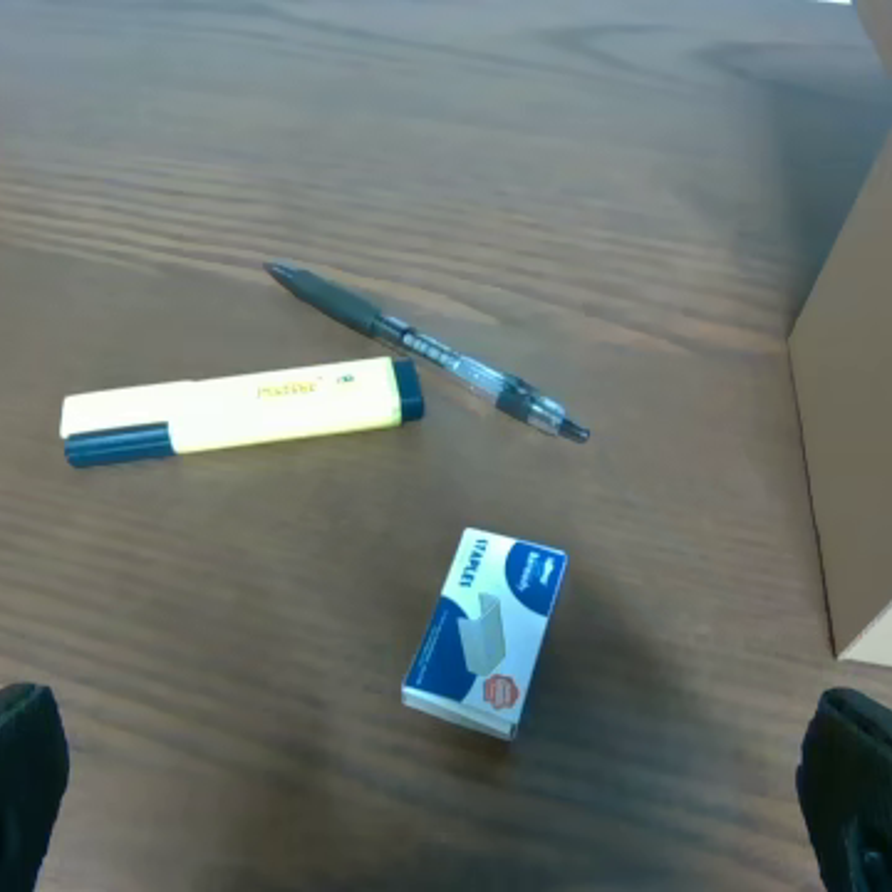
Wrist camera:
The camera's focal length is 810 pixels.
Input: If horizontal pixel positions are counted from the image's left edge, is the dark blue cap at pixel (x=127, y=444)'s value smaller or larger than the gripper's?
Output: smaller
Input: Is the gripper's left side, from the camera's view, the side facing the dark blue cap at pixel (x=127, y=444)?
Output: yes
